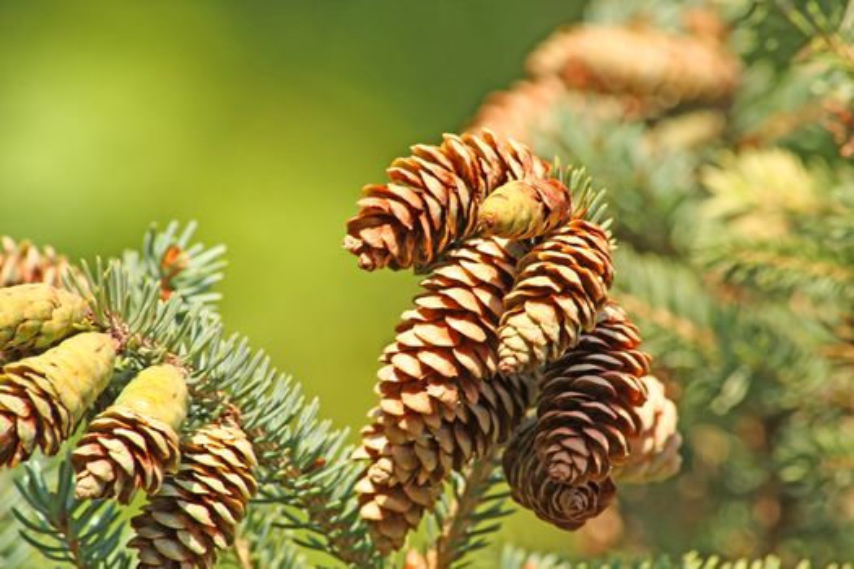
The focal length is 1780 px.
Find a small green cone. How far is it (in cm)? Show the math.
Position in the image: (134, 438)
Opposite edges: (91, 498), (181, 369)
Apparent size = sqrt((181 - 91)^2 + (498 - 369)^2) = 157 px
Physical size: about 4.0 cm
Depth = focal length * physical size / apparent size = 1780 * 4.0 / 157 = 45.4 cm
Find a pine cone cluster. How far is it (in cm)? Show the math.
Position in the image: (498, 347)
Opposite edges: (498, 138), (514, 493)
Apparent size = sqrt((514 - 498)^2 + (493 - 138)^2) = 355 px
Physical size: about 9.6 cm
Depth = focal length * physical size / apparent size = 1780 * 9.6 / 355 = 48.1 cm
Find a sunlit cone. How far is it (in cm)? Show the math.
Position in the image: (440, 389)
Opposite edges: (384, 545), (495, 239)
Apparent size = sqrt((495 - 384)^2 + (545 - 239)^2) = 326 px
Physical size: about 8.8 cm
Depth = focal length * physical size / apparent size = 1780 * 8.8 / 326 = 48.0 cm
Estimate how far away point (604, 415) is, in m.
0.481
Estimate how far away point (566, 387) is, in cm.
49.0
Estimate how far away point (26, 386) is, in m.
0.453
